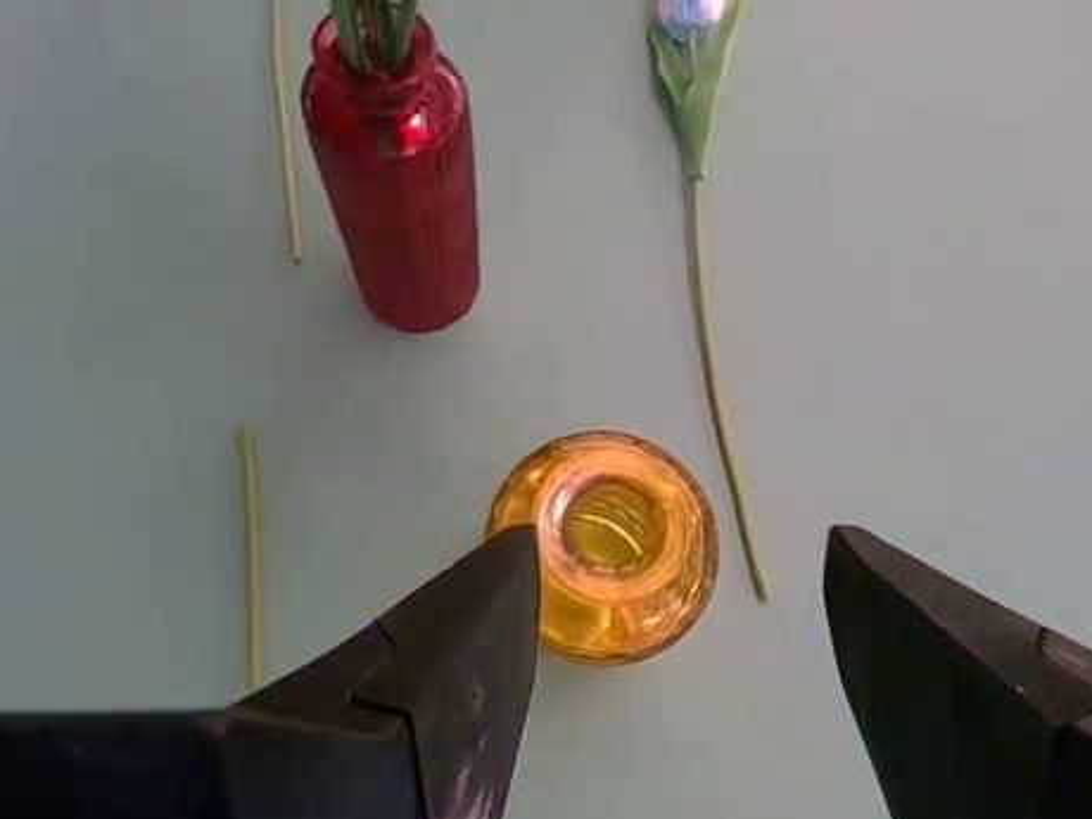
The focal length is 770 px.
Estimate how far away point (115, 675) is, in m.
0.272
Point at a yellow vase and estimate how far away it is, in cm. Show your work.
Pixel: (613, 502)
Edges: (555, 439), (666, 646)
Size in pixels = √((666 - 555)² + (646 - 439)²) = 235 px
Actual size ≈ 7.1 cm
Depth = focal length × actual size / size in pixels = 770 × 7.1 / 235 = 23.3 cm
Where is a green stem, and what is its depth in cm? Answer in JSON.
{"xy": [696, 233], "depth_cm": 37.1}
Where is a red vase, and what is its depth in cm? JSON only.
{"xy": [385, 119], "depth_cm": 23.0}
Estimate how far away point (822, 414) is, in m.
0.346
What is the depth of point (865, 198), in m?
0.392
